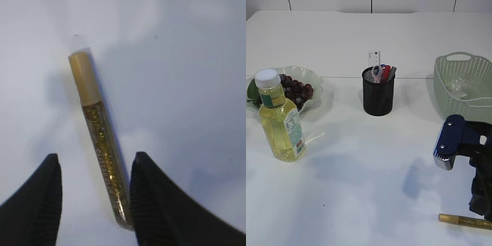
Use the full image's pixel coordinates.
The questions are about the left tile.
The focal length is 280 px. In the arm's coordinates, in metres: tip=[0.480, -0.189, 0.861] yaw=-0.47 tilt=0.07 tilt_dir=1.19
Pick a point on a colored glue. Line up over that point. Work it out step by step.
Colored glue: at (102, 141)
Going straight down, the gripper lands at: (93, 110)
Offset right in the image ≈ 0.005 m
Offset up in the image ≈ -0.021 m
Image right, in the arm's axes = (cos(yaw), sin(yaw)) = (cos(-0.47), sin(-0.47)) = (0.892, -0.453)
Image up, in the arm's axes = (-sin(yaw), cos(yaw)) = (0.453, 0.892)
Move = offset right × image right + offset up × image up = 0.005 × (0.892, -0.453) + (-0.021) × (0.453, 0.892) = (-0.005, -0.021) m
Goal = tip + move = (0.480, -0.189) + (-0.005, -0.021) = (0.475, -0.210) m
Length of the move = √((-0.005)² + (-0.021)²) = 0.022 m
Lined up already (within 0.02 m)? 0.022 ≥ 0.02, so no
